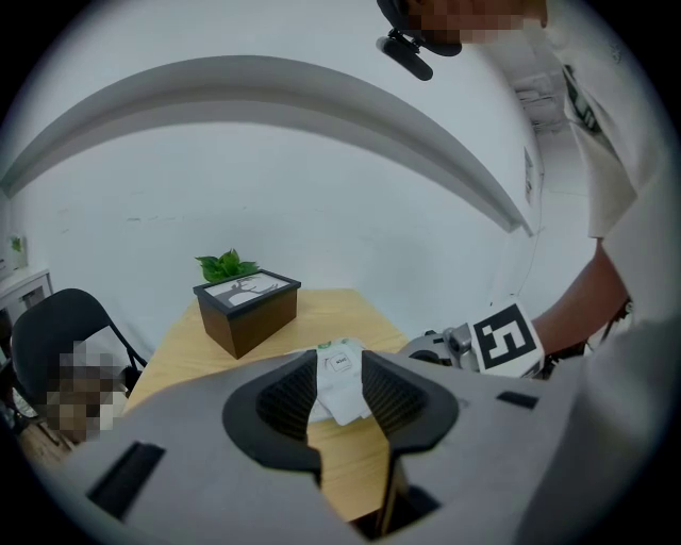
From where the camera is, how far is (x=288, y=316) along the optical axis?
0.404 meters

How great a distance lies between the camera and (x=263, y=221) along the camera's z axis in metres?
0.507

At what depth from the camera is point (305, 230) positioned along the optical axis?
1.859 feet

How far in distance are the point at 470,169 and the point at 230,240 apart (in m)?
1.240

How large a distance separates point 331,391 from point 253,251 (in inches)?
19.74

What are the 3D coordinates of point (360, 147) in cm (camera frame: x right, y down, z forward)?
(7.4, -49.0, 53.1)

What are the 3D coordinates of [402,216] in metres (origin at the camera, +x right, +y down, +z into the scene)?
(0.282, -0.258, 0.688)

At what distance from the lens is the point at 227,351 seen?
271 millimetres

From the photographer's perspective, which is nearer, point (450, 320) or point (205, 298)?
point (205, 298)

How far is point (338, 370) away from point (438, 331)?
3.988ft

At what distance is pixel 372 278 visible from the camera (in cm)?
73.1

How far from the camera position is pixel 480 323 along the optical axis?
136mm

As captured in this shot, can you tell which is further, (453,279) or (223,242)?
(453,279)

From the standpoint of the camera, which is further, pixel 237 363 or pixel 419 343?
pixel 237 363

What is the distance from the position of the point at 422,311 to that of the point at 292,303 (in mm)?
867

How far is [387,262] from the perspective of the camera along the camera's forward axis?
733 mm

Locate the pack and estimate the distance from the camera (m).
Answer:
(337,375), 0.235 m

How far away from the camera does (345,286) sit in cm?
69.5

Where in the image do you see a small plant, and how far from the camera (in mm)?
[226,265], 442 mm
